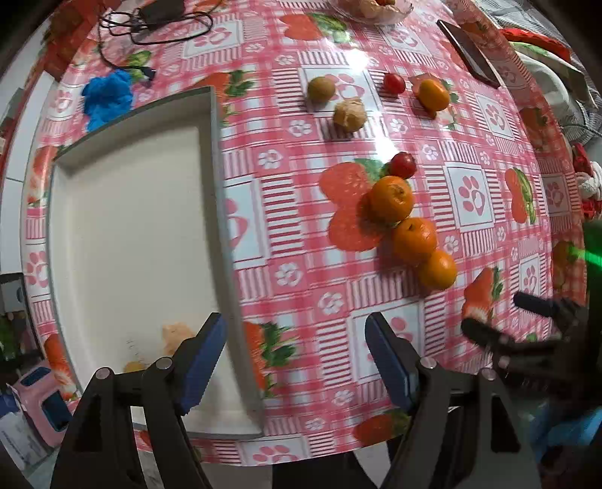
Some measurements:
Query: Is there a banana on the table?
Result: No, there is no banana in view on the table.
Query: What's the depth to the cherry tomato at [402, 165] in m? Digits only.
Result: 0.197
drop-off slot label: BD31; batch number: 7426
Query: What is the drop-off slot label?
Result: BD31
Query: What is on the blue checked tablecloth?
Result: The checked tablecloth is pink and white, not blue, and it has fruit, a tray and a phone-like dark object on it.
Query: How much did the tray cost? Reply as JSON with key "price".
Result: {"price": "can't tell from the photo"}
